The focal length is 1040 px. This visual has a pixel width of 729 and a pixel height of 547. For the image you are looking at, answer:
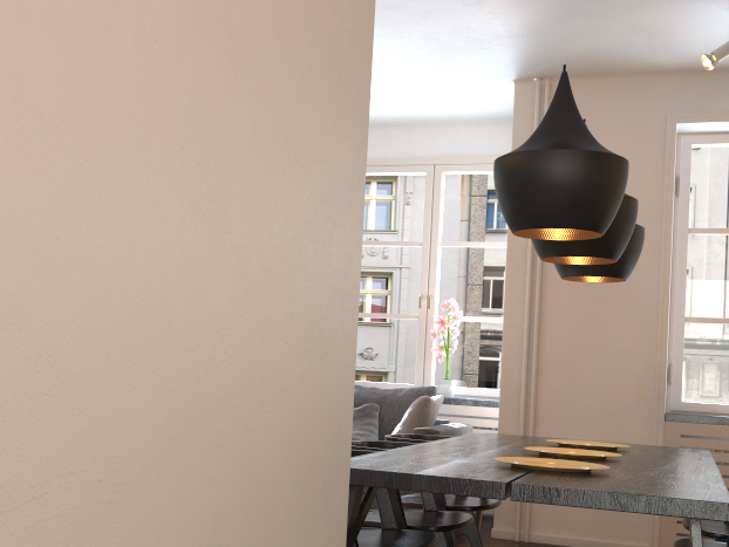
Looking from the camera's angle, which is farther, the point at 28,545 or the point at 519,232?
the point at 519,232

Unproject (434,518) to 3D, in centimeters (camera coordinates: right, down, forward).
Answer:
(27, 93, 394)

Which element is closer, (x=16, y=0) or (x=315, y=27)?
(x=16, y=0)

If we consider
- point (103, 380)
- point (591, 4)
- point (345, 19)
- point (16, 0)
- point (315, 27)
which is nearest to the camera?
point (16, 0)

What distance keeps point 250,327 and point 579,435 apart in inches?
214

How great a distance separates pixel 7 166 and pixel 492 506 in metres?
4.05

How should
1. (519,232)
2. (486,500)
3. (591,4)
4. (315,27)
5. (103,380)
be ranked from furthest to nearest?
1. (591,4)
2. (486,500)
3. (519,232)
4. (315,27)
5. (103,380)

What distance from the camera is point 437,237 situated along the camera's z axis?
752cm

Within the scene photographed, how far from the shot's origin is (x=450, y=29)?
5621mm

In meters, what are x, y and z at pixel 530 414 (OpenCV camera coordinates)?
(0.98, 0.84, 6.23)

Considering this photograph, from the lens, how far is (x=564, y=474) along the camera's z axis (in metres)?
3.07

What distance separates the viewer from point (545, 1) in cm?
517

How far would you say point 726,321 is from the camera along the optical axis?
624 centimetres

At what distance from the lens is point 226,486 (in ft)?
3.07

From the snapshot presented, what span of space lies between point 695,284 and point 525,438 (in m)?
52.9

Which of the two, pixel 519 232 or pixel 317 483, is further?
pixel 519 232

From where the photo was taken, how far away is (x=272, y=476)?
3.42ft

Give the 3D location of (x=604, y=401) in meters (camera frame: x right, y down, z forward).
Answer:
(1.39, 0.75, 6.15)

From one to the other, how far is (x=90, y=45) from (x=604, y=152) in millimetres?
2614

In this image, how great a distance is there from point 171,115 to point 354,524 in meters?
2.33

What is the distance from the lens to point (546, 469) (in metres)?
3.17

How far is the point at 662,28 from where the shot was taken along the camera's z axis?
18.0 feet

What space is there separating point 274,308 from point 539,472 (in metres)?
2.22
